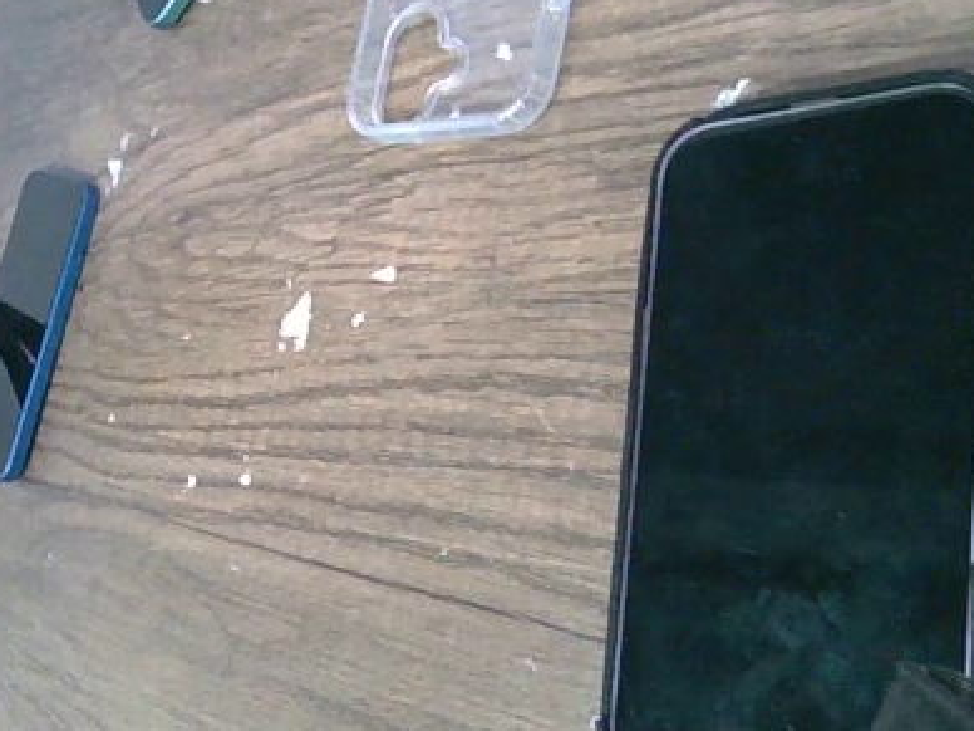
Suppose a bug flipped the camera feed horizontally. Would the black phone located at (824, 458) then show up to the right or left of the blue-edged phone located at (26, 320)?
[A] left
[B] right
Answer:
A
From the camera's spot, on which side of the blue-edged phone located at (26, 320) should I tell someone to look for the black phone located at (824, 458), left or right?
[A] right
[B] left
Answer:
A
